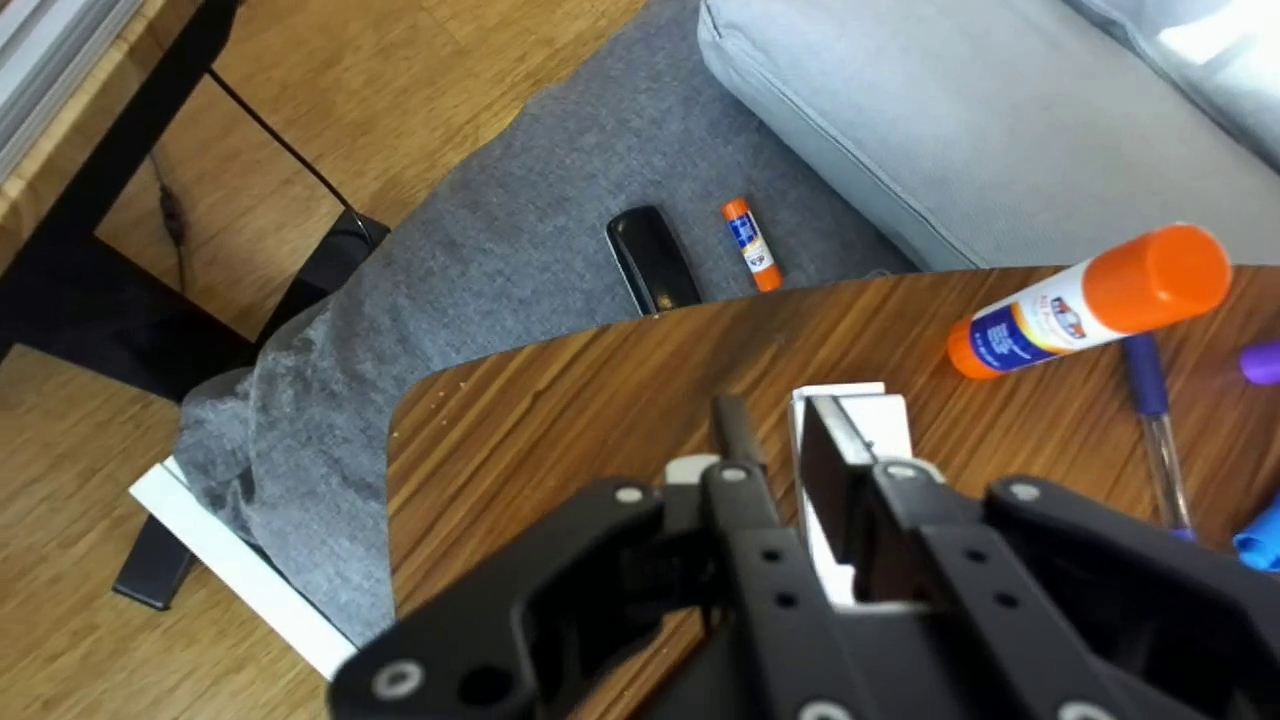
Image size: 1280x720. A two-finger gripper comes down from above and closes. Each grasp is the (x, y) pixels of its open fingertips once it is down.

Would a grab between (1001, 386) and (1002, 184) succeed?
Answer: No

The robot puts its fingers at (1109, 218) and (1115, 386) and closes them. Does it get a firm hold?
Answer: Yes

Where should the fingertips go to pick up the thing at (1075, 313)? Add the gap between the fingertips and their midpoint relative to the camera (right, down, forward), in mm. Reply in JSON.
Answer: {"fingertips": [[1068, 231], [1146, 371]], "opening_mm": 50, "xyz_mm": [146, -21, 232]}

